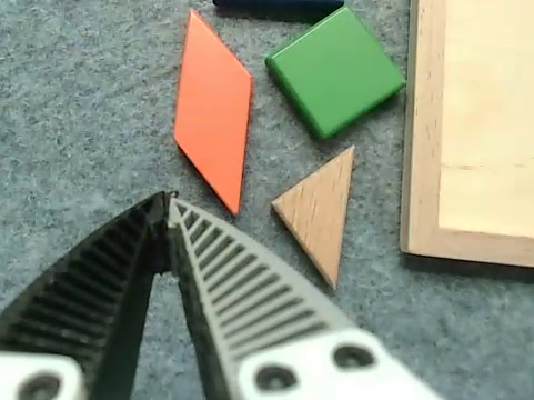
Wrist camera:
Prompt: Suppose a gust pushed the orange parallelogram rightward in the camera's view. Would that bring it nearer to the green square side to side?
Response: Yes.

Prompt: Which way, left or right, should the view swing so the shot moves off the orange parallelogram and onto the green square?
Response: Right.

